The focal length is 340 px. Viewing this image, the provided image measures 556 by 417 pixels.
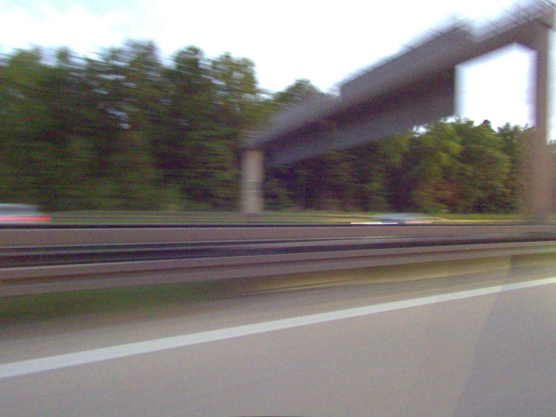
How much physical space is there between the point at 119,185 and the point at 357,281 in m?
33.1

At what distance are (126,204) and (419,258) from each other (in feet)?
108

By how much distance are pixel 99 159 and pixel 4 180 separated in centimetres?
970

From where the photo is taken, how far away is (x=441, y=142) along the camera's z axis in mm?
61534

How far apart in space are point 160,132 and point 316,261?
34579mm

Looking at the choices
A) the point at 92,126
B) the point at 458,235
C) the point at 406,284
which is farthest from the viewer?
the point at 92,126

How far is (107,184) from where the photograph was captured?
35.9m

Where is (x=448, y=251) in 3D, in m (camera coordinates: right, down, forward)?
(3.81, 0.92, 7.71)

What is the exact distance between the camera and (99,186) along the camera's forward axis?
35625 millimetres

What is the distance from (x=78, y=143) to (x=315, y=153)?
22920 mm

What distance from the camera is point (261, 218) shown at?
120 feet

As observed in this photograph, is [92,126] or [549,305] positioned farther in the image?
[92,126]

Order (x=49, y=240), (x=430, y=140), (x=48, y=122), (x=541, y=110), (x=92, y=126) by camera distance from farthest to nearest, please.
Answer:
(x=430, y=140)
(x=92, y=126)
(x=48, y=122)
(x=541, y=110)
(x=49, y=240)

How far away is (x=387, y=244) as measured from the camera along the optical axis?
7.39 meters

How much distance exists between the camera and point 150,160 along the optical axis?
3634cm

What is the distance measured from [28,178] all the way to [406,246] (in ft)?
118

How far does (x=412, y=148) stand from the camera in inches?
2630

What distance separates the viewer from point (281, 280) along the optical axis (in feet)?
20.2

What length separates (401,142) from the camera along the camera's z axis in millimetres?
51458

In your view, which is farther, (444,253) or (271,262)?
(444,253)

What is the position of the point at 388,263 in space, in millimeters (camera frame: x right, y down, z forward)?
(2122, 1017, 6610)

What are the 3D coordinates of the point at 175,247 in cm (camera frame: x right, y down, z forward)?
(-207, 75, 687)

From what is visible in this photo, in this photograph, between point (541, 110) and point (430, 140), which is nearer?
point (541, 110)
